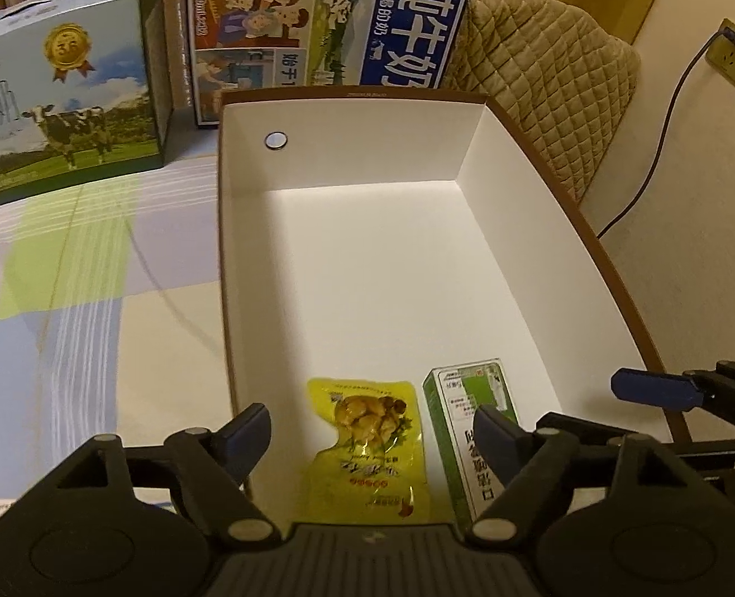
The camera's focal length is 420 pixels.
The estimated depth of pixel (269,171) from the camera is 0.372 meters.
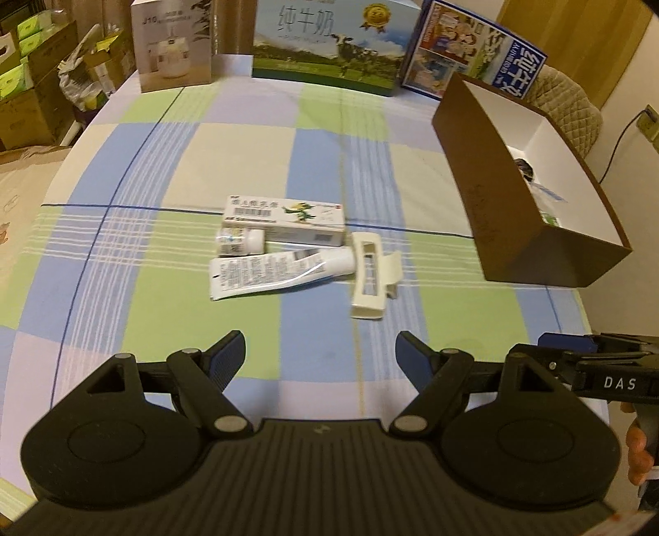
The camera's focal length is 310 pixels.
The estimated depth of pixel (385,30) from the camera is 0.410 meters.
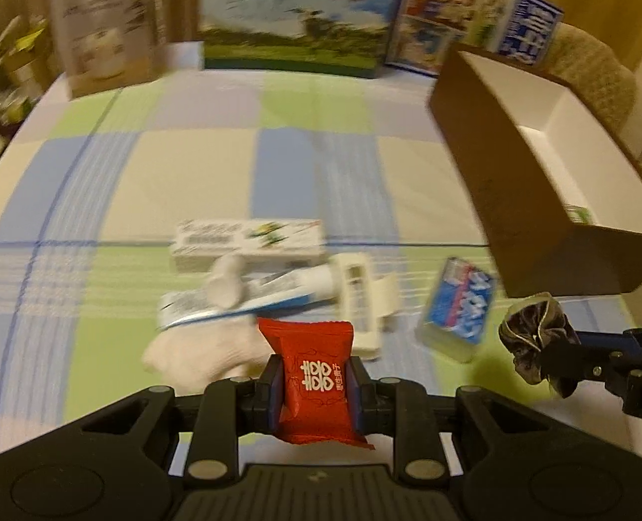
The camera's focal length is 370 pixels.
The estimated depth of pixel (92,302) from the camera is 0.270 meters.
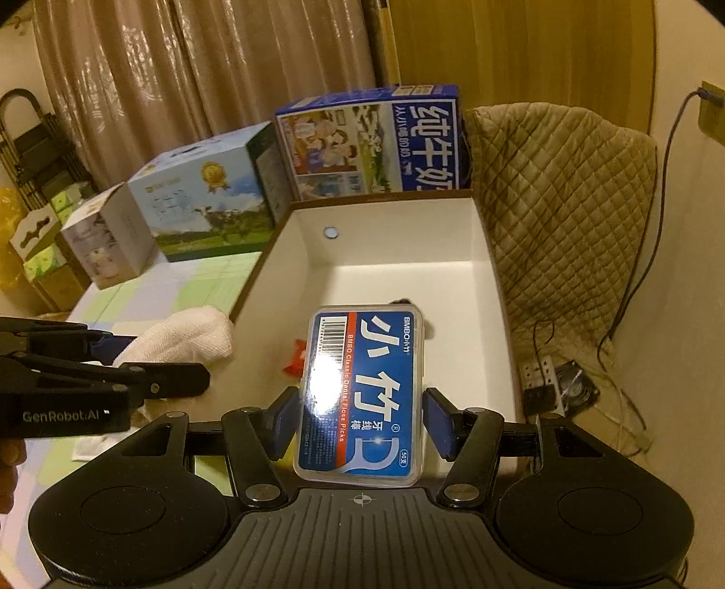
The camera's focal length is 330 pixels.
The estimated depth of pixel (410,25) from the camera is 0.382 meters.
